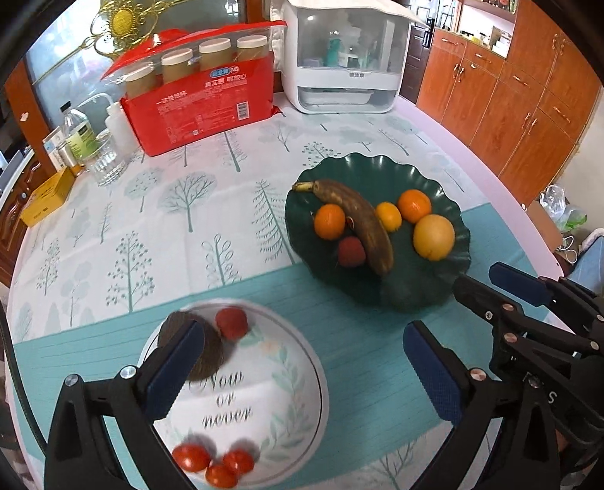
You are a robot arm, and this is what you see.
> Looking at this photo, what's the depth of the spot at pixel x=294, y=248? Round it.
0.24 m
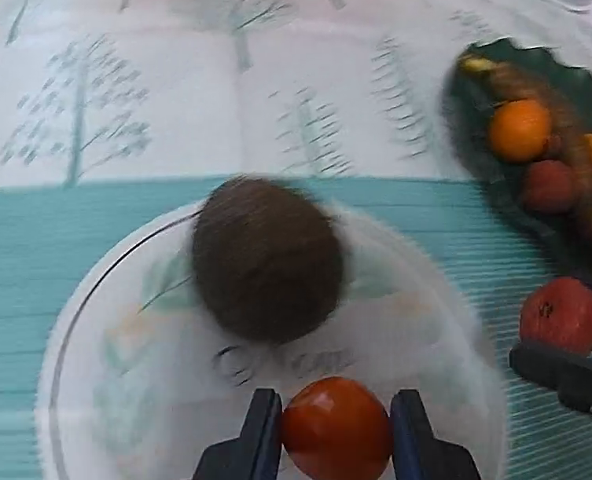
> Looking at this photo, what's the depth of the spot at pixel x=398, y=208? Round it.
0.25 m
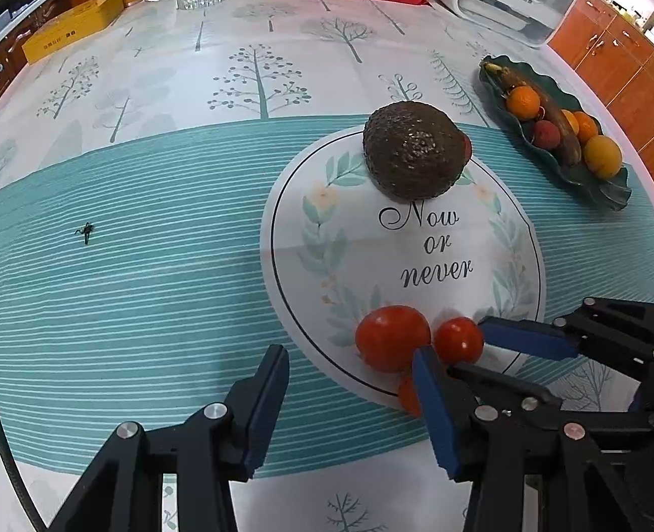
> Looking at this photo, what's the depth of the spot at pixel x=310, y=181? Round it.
0.19 m
